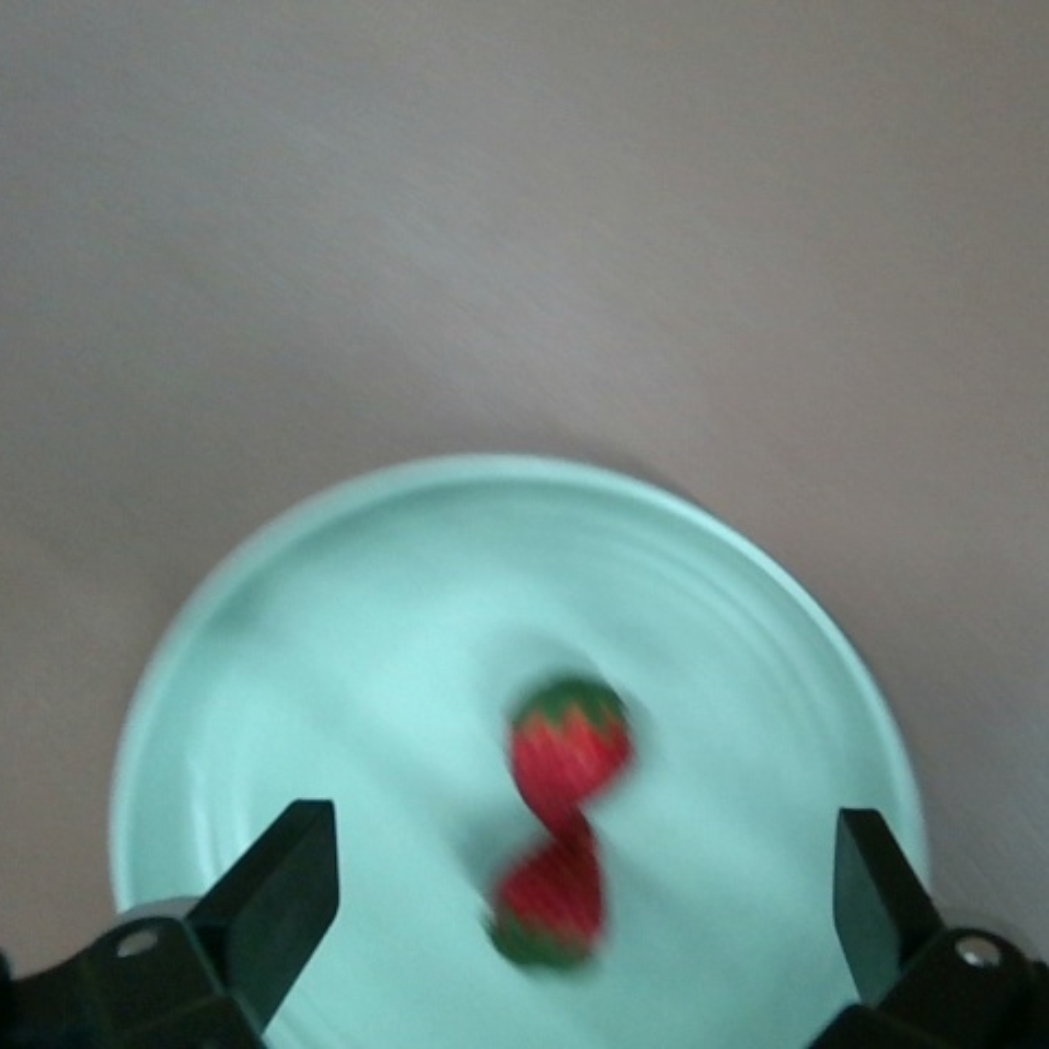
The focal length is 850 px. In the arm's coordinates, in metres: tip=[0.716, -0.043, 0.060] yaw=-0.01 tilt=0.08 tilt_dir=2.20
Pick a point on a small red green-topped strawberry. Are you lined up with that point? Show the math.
Small red green-topped strawberry: at (569, 744)
Spot straight below the gripper: (611, 770)
Gap right in the image: about -0.011 m
Gap up in the image: about 0.008 m
Image right, in the arm's axes = (cos(yaw), sin(yaw)) = (cos(-0.01), sin(-0.01)) = (1.000, -0.010)
Image up, in the arm's axes = (-sin(yaw), cos(yaw)) = (0.010, 1.000)
Move = gap right * image right + gap up * image up = -0.011 * (1.000, -0.010) + 0.008 * (0.010, 1.000) = (-0.011, 0.008) m
Goal = tip + move = (0.716, -0.043) + (-0.011, 0.008) = (0.705, -0.035) m
Distance to move = sqrt((-0.011)^2 + 0.008^2) = 0.014 m
Lined up (within 0.02 m)? 0.014 < 0.02, so yes
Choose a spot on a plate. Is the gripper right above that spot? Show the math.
Plate: at (350, 665)
Spot straight below the gripper: (611, 770)
Gap right in the image: about -0.070 m
Gap up in the image: about 0.027 m
Image right, in the arm's axes = (cos(yaw), sin(yaw)) = (cos(-0.01), sin(-0.01)) = (1.000, -0.010)
Image up, in the arm's axes = (-sin(yaw), cos(yaw)) = (0.010, 1.000)
Move = gap right * image right + gap up * image up = -0.070 * (1.000, -0.010) + 0.027 * (0.010, 1.000) = (-0.070, 0.028) m
Goal = tip + move = (0.716, -0.043) + (-0.070, 0.028) = (0.646, -0.015) m
Distance to move = sqrt((-0.070)^2 + 0.028^2) = 0.075 m
Lined up (within 0.02 m)? 0.075 >= 0.02, so no
